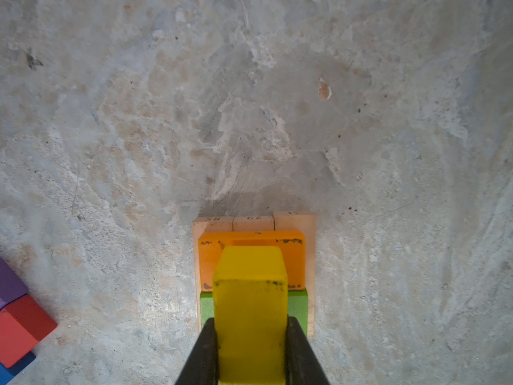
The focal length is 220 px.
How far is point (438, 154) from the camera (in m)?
0.136
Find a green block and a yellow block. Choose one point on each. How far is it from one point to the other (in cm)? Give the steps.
Green block: pixel (297, 295), depth ≈ 11.9 cm
Yellow block: pixel (249, 278), depth ≈ 8.1 cm
Gap across the image ≈ 3.3 cm
Depth gap = 11.9 - 8.1 = 3.8 cm
Distance = √(gap across the image² + depth gap²) = √(3.3² + 3.8²) = 5.0 cm
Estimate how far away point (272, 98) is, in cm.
13.2
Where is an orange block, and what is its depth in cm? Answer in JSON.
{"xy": [290, 241], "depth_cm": 11.5}
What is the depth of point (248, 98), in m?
0.132
